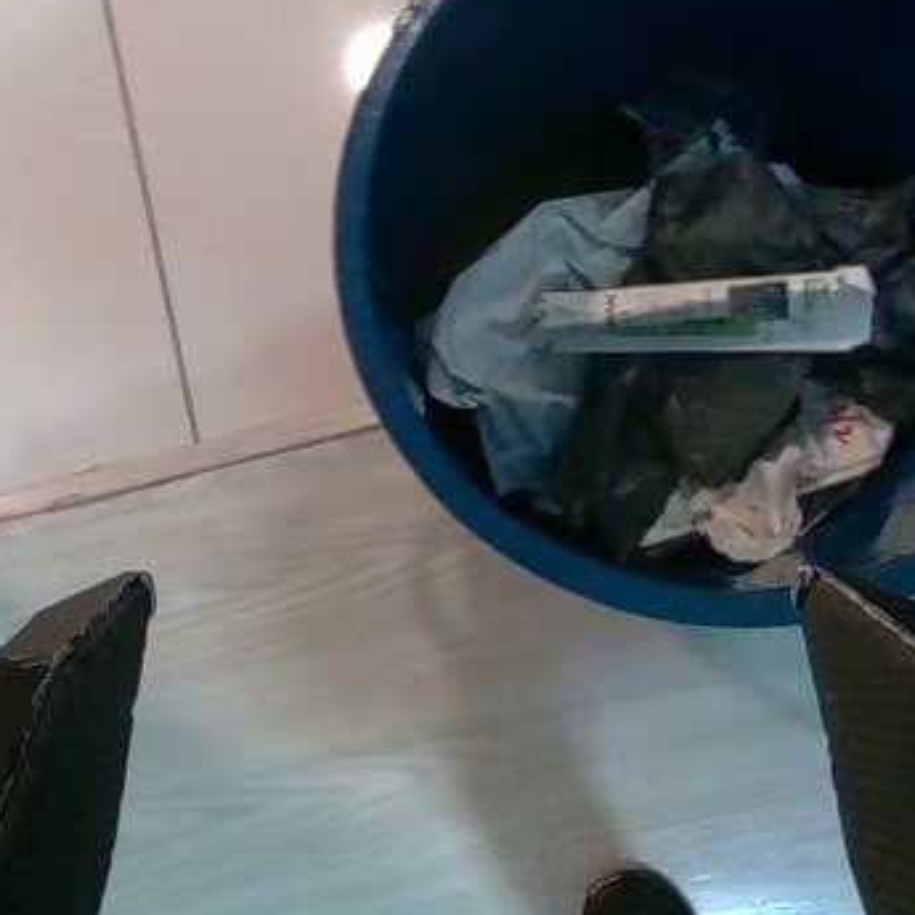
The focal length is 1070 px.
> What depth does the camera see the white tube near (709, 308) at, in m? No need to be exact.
0.45 m.
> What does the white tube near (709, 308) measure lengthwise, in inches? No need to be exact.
5 in.
